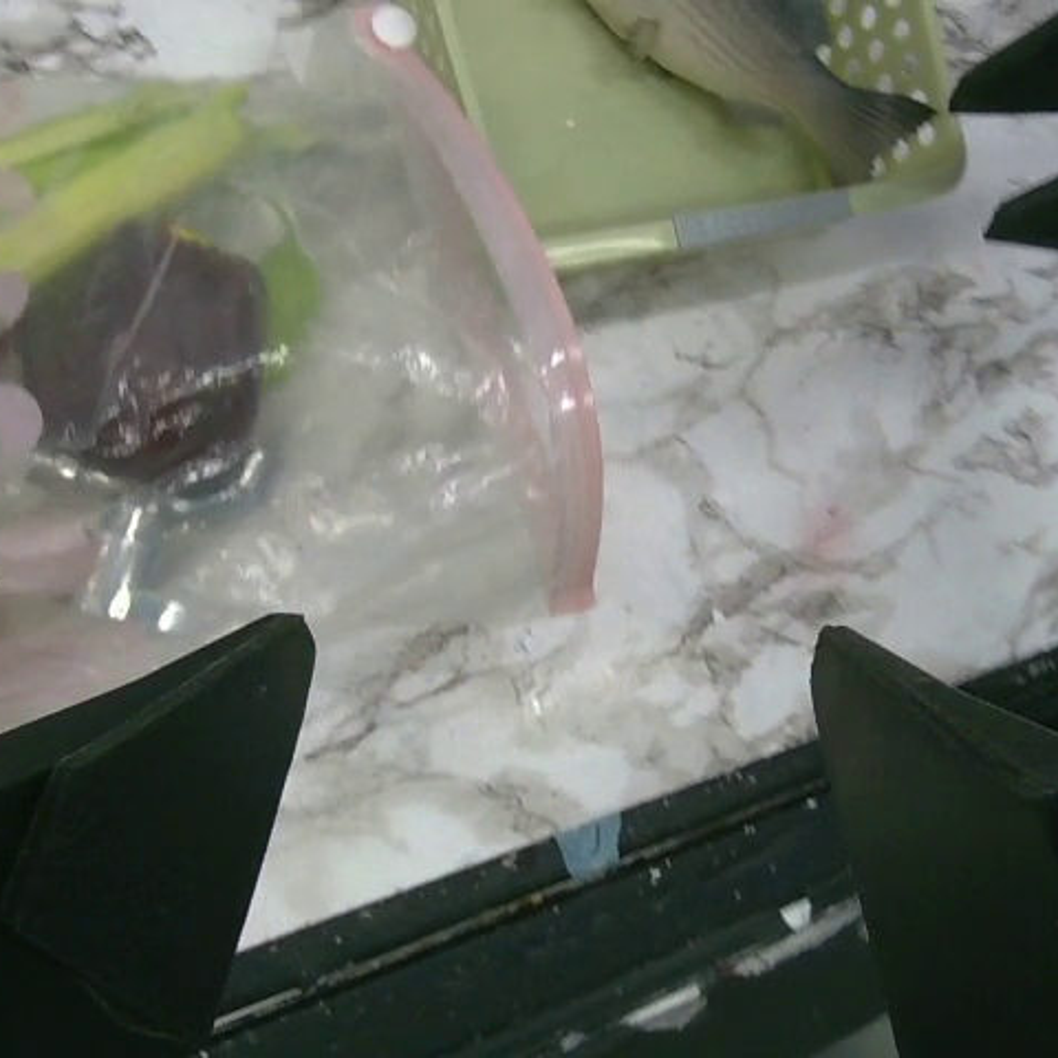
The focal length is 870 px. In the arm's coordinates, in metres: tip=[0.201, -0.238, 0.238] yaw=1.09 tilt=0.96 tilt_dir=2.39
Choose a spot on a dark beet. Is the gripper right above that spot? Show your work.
Dark beet: at (139, 347)
Spot straight below the gripper: (387, 605)
Error right in the picture ≈ -0.080 m
Error up in the picture ≈ 0.076 m
Picture right, in the arm's axes = (cos(yaw), sin(yaw)) = (cos(1.09), sin(1.09)) = (0.462, 0.887)
Picture up, in the arm's axes = (-sin(yaw), cos(yaw)) = (-0.887, 0.462)
Move = error right × picture right + error up × picture up = -0.080 × (0.462, 0.887) + 0.076 × (-0.887, 0.462) = (-0.104, -0.036) m
Target = tip + move = (0.201, -0.238) + (-0.104, -0.036) = (0.097, -0.274) m
Distance to move = √((-0.104)² + (-0.036)²) = 0.110 m
Lined up (within 0.02 m)? 0.110 ≥ 0.02, so no
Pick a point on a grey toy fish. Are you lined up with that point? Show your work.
Grey toy fish: at (743, 49)
Spot straight below the gripper: (387, 605)
Error right in the picture ≈ 0.144 m
Error up in the picture ≈ 0.238 m
Picture right, in the arm's axes = (cos(yaw), sin(yaw)) = (cos(1.09), sin(1.09)) = (0.462, 0.887)
Picture up, in the arm's axes = (-sin(yaw), cos(yaw)) = (-0.887, 0.462)
Move = error right × picture right + error up × picture up = 0.144 × (0.462, 0.887) + 0.238 × (-0.887, 0.462) = (-0.145, 0.238) m
Target = tip + move = (0.201, -0.238) + (-0.145, 0.238) = (0.056, 0.000) m
Distance to move = √((-0.145)² + 0.238²) = 0.279 m
Lined up (within 0.02 m)? 0.279 ≥ 0.02, so no
